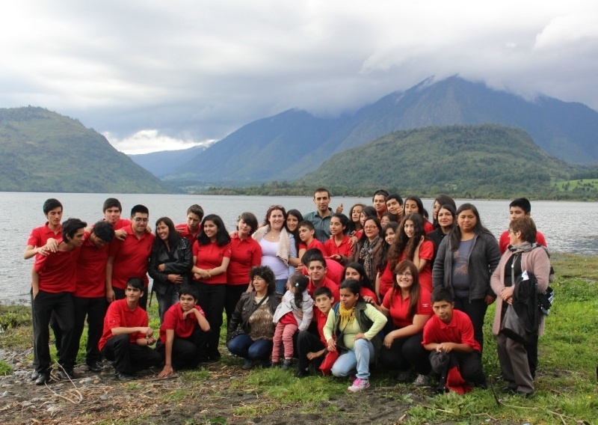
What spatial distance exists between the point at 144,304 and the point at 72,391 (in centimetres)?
173

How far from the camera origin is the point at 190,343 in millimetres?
7504

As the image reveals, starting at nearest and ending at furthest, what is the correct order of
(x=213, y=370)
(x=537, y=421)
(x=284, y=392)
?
(x=537, y=421) → (x=284, y=392) → (x=213, y=370)

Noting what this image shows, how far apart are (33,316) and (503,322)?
6.43 metres

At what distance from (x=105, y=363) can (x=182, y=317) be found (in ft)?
5.46

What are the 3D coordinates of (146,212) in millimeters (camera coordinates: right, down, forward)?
(-2412, -6, 7957)

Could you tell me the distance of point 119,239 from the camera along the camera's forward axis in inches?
301

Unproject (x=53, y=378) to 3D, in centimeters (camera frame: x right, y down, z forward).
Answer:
(-356, 241, 727)

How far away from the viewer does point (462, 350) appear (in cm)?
613

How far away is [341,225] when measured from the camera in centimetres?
833

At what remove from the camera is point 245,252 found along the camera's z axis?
8250 millimetres

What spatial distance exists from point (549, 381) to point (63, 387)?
649 cm

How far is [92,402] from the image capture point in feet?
20.2

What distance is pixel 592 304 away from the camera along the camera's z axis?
11398 millimetres

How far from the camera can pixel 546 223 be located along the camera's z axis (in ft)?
190

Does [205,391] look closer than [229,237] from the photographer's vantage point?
Yes

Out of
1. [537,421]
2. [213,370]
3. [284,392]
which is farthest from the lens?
[213,370]

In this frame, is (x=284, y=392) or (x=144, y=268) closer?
(x=284, y=392)

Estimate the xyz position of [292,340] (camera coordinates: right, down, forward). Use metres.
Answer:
(-0.09, 1.83, 7.21)

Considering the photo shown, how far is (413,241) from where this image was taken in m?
7.00

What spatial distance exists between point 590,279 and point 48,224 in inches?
666

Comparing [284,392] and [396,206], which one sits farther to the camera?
[396,206]

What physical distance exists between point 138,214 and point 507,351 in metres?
5.52
